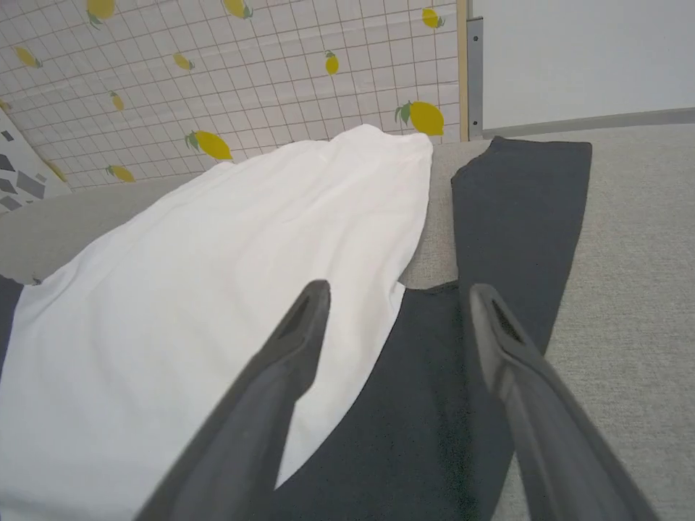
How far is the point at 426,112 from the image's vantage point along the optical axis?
0.856 m

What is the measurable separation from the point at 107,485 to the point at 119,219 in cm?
31.0

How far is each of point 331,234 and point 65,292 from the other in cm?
24.4

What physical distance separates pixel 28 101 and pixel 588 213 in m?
1.357

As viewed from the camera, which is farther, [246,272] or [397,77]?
[397,77]

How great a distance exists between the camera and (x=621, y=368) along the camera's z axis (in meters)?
0.169

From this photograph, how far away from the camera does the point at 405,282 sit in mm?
251

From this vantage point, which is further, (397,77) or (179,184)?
(397,77)

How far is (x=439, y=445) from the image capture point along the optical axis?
0.167 meters

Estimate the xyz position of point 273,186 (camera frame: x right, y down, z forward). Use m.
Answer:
(-0.078, -0.080, 0.394)

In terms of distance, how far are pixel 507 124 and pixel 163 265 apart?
1023mm

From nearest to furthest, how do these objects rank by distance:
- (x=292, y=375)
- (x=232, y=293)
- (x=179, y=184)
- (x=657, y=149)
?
(x=292, y=375)
(x=232, y=293)
(x=657, y=149)
(x=179, y=184)

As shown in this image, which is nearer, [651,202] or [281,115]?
[651,202]

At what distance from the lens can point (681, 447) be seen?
139 millimetres

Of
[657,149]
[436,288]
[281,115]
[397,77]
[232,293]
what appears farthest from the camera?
[281,115]

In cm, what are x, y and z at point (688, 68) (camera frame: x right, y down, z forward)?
(90.3, -51.4, 82.6)

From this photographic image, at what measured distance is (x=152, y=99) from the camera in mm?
958

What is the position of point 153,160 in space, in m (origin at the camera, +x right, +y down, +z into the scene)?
(-0.558, -0.291, 1.089)

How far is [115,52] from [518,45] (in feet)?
3.278

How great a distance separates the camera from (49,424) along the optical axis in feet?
0.792

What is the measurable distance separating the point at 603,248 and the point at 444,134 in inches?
28.48

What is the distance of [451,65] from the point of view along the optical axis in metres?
0.774

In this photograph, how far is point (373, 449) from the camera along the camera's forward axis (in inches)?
6.92
